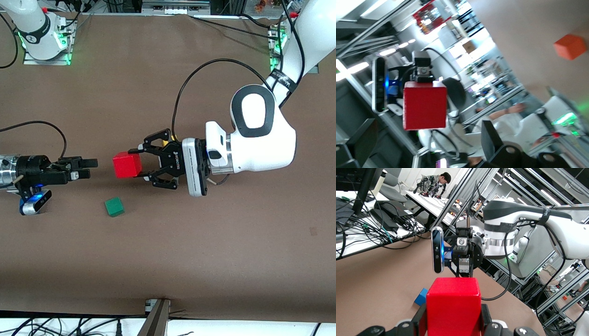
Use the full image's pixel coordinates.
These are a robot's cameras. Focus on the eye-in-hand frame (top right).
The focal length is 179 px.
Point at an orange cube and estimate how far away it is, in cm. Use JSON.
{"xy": [570, 47], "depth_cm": 48.3}
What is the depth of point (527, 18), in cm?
69.4
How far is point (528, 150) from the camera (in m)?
0.863
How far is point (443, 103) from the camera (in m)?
0.240
